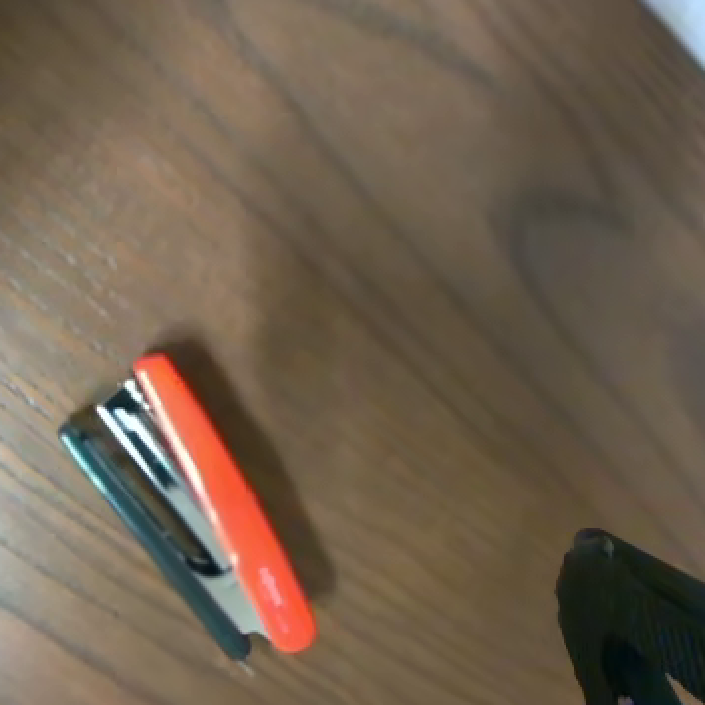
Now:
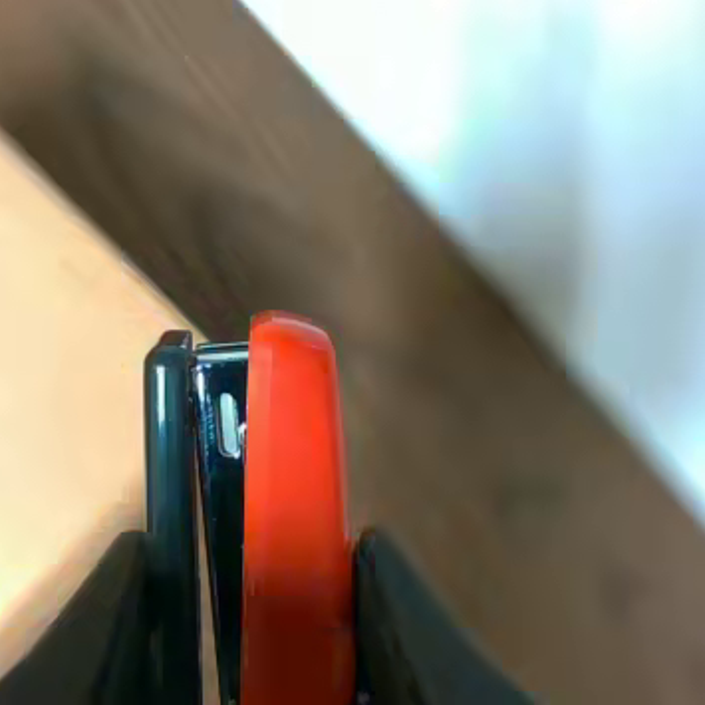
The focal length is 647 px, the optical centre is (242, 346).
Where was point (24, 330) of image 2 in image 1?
out of view
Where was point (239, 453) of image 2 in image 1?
moved
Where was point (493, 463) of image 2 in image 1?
[498, 159]
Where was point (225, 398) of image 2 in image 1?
moved
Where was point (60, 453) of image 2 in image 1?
out of view
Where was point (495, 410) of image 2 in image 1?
[501, 66]
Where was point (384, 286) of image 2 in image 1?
out of view
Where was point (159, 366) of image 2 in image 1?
moved
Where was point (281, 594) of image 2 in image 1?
moved
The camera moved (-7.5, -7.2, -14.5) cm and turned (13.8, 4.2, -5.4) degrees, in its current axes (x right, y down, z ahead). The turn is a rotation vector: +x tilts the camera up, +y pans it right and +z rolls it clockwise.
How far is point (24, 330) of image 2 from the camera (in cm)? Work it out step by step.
In image 1: out of view, so can't triangulate
Depth ≈ 22.8 cm
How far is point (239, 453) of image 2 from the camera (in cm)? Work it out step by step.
In image 1: it moved, so can't triangulate
Depth ≈ 7.9 cm
